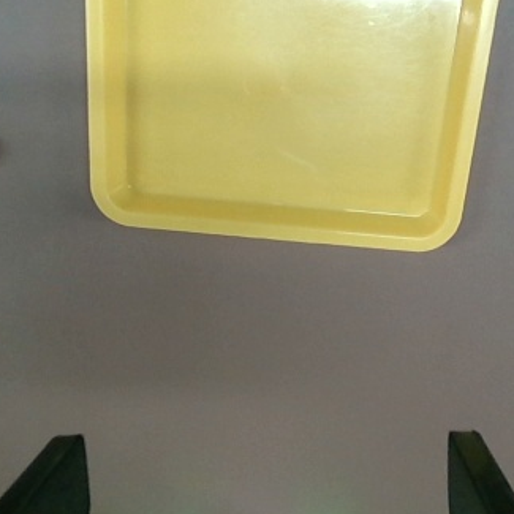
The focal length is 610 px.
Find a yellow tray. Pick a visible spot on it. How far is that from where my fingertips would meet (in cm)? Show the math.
Where the fingertips would meet: at (268, 443), depth ≈ 16.4 cm
Yellow tray: at (285, 71), depth ≈ 53.7 cm
Ahead = object depth - fingertip depth = 53.7 - 16.4 = 37.3 cm
Right of the fingertips ≈ -1.0 cm
Down from the fingertips ≈ -19.0 cm
Straight-line distance = √(ahead² + right² + down²) = √(37.3² + (-1.0)² + (-19.0)²) = 41.9 cm
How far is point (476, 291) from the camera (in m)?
0.596
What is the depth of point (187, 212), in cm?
56.1
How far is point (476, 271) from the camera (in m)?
0.590
